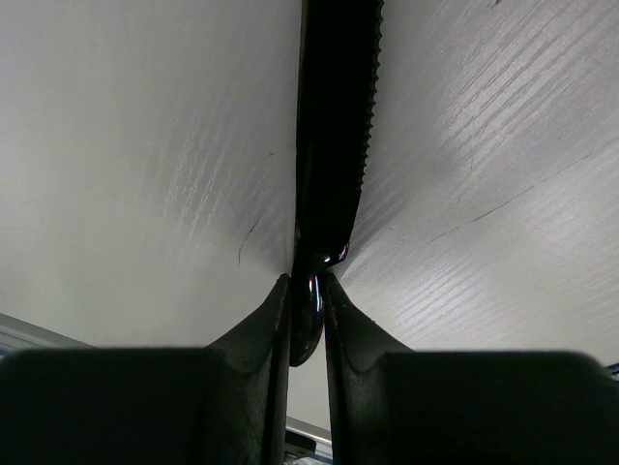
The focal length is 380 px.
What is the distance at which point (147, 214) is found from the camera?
0.141 metres

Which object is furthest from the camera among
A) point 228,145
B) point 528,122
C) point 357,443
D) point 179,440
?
point 228,145

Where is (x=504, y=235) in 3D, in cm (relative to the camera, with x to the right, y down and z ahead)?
(5.9, 0.0, 11.5)

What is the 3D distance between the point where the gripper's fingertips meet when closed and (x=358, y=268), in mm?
21

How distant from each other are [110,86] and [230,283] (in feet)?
0.296

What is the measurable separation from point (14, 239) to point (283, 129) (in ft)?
0.500

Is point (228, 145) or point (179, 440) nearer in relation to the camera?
point (179, 440)

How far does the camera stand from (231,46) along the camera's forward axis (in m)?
0.088

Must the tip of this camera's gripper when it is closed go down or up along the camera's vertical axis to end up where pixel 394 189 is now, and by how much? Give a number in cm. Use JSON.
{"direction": "up", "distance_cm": 3.1}

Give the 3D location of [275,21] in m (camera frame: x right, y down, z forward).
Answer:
(-0.008, -0.047, 0.082)

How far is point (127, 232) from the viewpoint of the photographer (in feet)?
0.498

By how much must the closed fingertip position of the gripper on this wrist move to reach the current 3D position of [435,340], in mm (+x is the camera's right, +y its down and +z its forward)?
(57, 29, 19)

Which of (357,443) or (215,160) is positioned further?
(215,160)

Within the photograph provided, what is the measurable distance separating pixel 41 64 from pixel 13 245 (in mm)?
115

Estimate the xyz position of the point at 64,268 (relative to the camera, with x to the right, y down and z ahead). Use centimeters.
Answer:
(-12.4, 1.6, 18.6)

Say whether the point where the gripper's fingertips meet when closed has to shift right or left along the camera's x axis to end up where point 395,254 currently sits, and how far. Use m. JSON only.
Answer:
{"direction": "right", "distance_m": 0.030}

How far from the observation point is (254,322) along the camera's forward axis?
9.6 centimetres

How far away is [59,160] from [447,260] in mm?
137

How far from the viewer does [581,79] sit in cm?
7.9

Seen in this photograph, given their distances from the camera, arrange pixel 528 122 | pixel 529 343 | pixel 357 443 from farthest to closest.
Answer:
pixel 529 343
pixel 528 122
pixel 357 443

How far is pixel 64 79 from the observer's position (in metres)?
0.104

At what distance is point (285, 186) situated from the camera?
117mm

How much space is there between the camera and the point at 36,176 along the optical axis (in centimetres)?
13.7

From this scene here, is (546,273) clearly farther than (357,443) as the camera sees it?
Yes

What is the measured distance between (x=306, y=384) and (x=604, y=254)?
0.177 meters

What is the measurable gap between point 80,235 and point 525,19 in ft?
0.563

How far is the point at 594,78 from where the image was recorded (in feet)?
0.258
